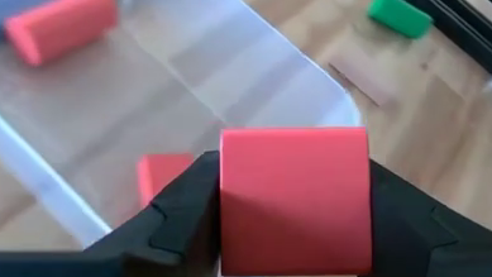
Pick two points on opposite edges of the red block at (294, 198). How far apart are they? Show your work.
Actual size: about 3.1 cm
Endpoints: (293, 128), (296, 276)
Size in the image = sqrt((296 - 293)^2 + (276 - 128)^2) = 148 px
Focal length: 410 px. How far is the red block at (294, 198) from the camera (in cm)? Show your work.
Distance from the camera = focal length * actual size / size in the image = 410 * 3.1 / 148 = 8.6 cm
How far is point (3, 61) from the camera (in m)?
0.24
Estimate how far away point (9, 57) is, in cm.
24.4
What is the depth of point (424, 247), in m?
0.06
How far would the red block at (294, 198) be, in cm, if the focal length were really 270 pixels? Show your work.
Distance from the camera = focal length * actual size / size in the image = 270 * 3.1 / 148 = 5.7 cm
